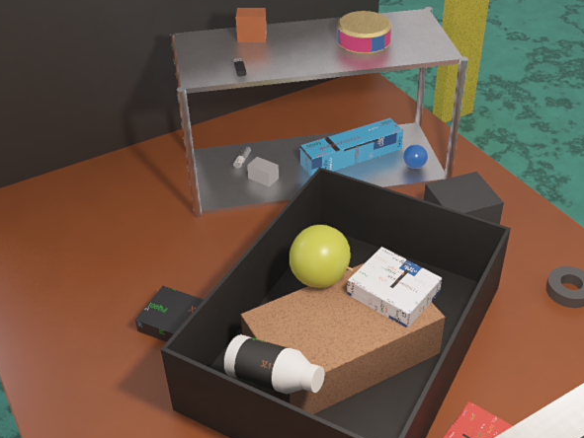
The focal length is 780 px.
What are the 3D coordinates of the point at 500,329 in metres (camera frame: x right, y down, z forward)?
(0.293, 0.156, 1.089)

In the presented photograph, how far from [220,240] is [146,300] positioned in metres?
0.161

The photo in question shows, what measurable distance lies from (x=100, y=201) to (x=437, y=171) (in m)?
0.580

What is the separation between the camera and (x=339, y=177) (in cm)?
117.0

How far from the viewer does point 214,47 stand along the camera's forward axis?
1223 mm

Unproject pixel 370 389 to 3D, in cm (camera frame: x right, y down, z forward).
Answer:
(10.2, 22.2, 101.7)

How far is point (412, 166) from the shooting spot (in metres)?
1.340

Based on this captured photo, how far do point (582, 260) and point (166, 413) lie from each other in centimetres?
66.0

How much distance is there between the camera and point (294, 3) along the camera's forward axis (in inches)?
56.98

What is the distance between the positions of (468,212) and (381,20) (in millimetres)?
330

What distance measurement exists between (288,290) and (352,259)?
11.6 centimetres

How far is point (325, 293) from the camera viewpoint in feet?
3.428

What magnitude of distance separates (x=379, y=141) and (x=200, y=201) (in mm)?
337

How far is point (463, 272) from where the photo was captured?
1.159 metres

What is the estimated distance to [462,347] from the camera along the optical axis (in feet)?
3.316

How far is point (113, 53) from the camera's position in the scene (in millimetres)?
1318

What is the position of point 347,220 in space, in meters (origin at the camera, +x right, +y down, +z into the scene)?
(0.087, 0.002, 1.218)

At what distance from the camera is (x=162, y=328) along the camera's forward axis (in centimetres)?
107.4
